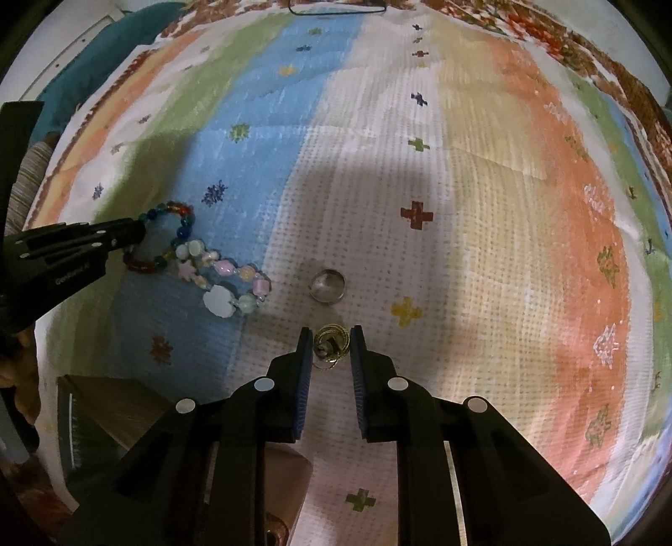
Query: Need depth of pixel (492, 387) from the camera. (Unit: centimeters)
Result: 11 centimeters
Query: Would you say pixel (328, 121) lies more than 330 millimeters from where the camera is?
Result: no
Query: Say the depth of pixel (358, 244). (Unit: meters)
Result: 0.14 meters
